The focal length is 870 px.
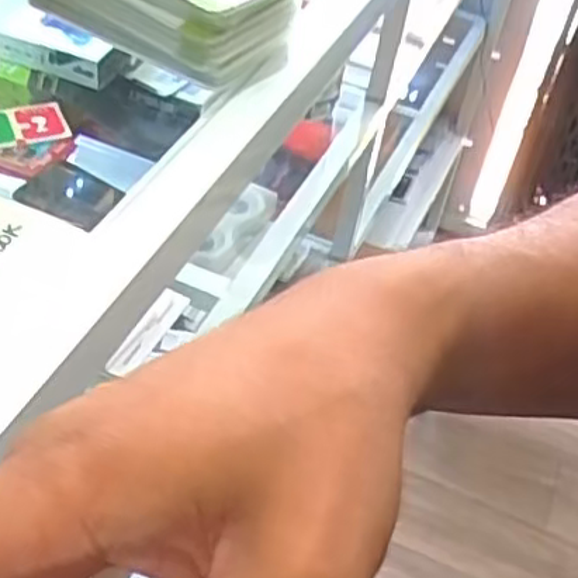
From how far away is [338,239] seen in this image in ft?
4.191

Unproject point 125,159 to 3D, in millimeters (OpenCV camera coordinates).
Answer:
(-176, -140, 929)

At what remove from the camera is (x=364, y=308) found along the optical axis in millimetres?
221

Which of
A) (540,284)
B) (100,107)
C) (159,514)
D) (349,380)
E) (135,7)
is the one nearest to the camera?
(159,514)

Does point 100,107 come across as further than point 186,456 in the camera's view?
Yes

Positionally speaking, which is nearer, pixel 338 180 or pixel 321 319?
pixel 321 319

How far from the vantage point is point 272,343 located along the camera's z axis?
8.08 inches

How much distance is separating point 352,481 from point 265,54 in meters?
0.431

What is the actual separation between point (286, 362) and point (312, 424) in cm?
1.8

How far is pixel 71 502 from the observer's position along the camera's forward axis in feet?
0.549

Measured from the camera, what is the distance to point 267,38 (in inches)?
22.29

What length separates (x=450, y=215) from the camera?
2.177 m

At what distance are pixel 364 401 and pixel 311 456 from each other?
0.021 meters

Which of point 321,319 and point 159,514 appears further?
point 321,319

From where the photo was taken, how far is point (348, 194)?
121.3 centimetres

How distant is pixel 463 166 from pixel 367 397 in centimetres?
195.5

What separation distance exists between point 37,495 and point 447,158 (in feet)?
6.226

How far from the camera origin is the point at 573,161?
1.625 m

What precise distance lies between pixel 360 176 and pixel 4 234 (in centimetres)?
81.1

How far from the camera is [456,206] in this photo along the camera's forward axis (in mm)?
2172

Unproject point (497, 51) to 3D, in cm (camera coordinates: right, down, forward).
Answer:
(42.3, -48.5, 181.2)

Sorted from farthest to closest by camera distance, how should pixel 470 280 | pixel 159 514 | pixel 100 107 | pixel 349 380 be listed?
pixel 100 107 → pixel 470 280 → pixel 349 380 → pixel 159 514

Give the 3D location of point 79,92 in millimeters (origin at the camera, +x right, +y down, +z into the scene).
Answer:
(-222, -209, 906)
